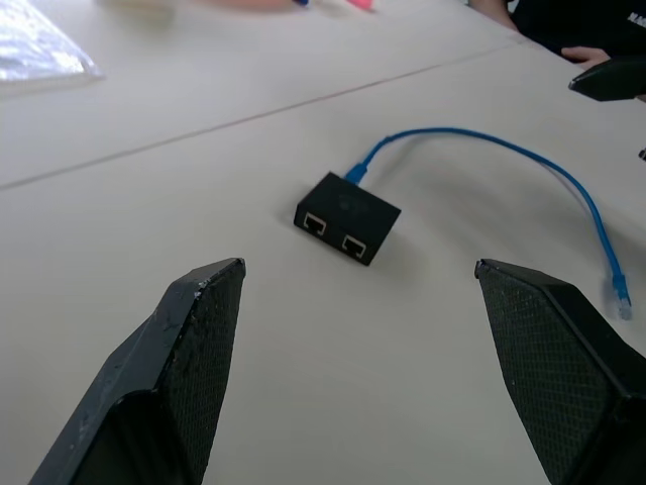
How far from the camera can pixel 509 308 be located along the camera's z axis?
8.5 centimetres

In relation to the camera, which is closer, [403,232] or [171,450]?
[171,450]

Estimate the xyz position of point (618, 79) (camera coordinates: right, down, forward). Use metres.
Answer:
(0.176, -0.100, 0.234)

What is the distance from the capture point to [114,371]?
6.0 centimetres

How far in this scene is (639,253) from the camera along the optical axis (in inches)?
12.22

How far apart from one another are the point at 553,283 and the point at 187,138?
236 millimetres

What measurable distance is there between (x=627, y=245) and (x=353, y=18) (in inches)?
14.85

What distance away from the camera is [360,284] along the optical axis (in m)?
0.218

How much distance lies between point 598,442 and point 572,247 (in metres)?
0.276

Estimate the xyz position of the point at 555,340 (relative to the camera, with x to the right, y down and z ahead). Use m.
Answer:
(0.040, 0.016, 0.068)

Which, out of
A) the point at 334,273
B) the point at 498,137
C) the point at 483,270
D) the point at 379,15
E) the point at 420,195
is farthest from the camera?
the point at 379,15

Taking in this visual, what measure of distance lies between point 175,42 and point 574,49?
0.735m

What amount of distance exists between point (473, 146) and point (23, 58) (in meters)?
0.341

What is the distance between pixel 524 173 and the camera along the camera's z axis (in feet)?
1.120

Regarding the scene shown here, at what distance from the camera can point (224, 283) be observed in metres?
0.085

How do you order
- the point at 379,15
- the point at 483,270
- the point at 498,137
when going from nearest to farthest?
the point at 483,270, the point at 498,137, the point at 379,15

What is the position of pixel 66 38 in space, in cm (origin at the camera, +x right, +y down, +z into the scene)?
(-18.5, -14.9, 28.2)

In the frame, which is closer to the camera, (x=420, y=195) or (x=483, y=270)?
(x=483, y=270)

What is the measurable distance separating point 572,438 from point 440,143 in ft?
0.986

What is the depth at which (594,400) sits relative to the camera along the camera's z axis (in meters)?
0.059

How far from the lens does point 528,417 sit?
0.075 m

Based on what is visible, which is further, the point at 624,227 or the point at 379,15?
the point at 379,15

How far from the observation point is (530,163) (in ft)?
1.167
